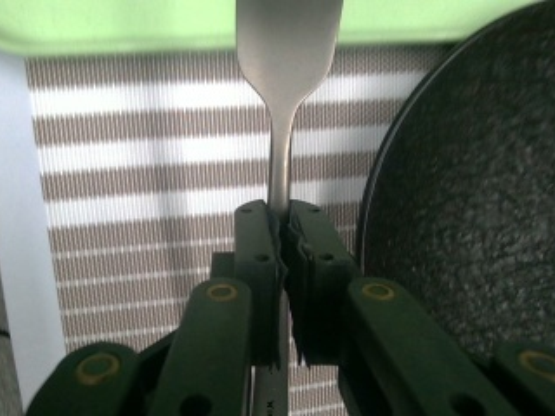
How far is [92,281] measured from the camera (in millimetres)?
160

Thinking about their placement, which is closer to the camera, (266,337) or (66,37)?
(266,337)

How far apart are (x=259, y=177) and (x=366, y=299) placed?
0.11 m

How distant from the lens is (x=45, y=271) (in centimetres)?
15.5

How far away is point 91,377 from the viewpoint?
0.05 meters

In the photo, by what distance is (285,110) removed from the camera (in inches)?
3.50

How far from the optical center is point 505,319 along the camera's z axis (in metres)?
0.20

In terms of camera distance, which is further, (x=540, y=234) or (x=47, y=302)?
(x=540, y=234)

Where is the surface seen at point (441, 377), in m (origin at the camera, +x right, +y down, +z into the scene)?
(0.022, 0.023, 0.053)

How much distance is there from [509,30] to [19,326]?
242 millimetres

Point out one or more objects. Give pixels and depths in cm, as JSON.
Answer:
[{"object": "dark textured plate", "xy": [510, 174], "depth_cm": 18.5}, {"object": "fork", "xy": [285, 78], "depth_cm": 8.8}]

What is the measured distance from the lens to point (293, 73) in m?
0.09

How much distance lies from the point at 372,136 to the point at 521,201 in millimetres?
79

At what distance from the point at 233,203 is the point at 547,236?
0.507ft

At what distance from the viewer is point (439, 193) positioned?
176 millimetres

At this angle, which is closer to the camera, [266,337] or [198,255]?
[266,337]

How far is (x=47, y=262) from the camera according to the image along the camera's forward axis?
0.508 feet

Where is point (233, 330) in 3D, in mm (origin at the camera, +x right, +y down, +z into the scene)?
(-7, 20, 60)
